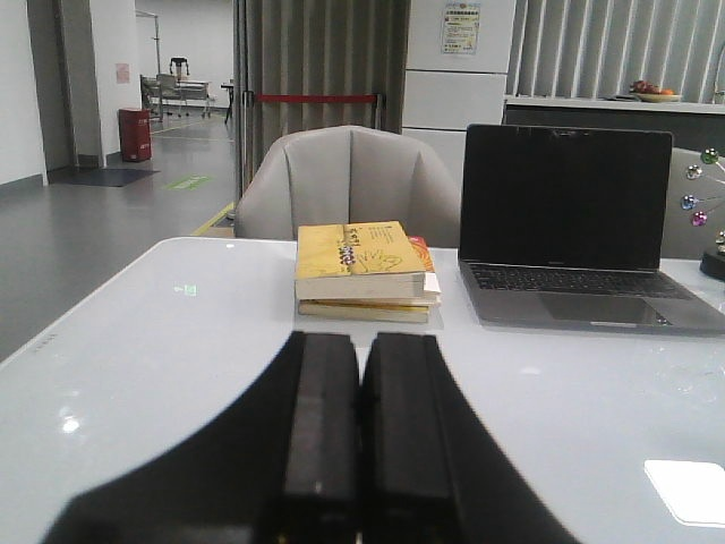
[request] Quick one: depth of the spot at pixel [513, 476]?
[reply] The depth of the spot at pixel [513, 476] is 7.6 centimeters.
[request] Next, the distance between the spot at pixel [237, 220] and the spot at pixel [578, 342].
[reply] The spot at pixel [237, 220] and the spot at pixel [578, 342] are 69.4 centimeters apart.
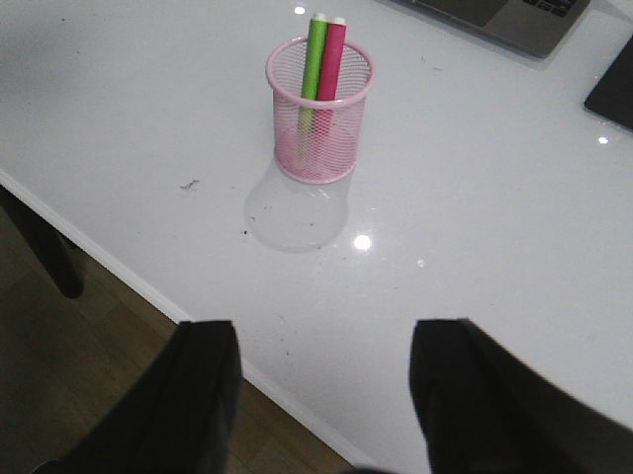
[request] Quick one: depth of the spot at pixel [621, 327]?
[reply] The depth of the spot at pixel [621, 327] is 38.3 centimeters.
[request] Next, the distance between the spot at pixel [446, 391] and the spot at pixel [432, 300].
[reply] The spot at pixel [446, 391] and the spot at pixel [432, 300] are 31.1 centimeters apart.
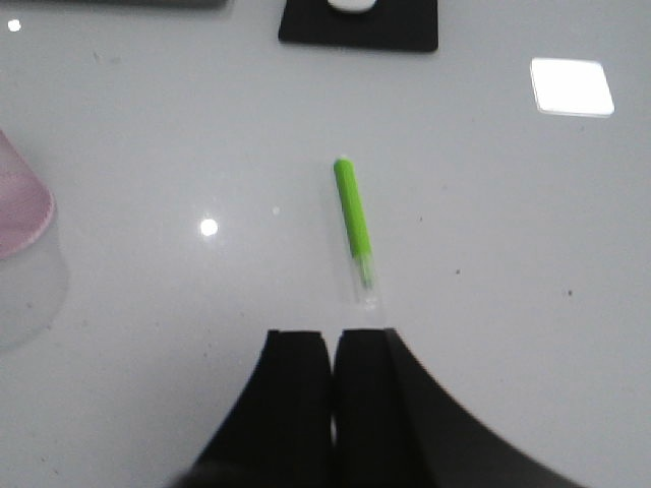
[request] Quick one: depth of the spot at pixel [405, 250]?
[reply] The depth of the spot at pixel [405, 250] is 38.6 centimeters.
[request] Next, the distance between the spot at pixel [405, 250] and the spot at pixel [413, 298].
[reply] The spot at pixel [405, 250] and the spot at pixel [413, 298] are 4.0 centimeters apart.
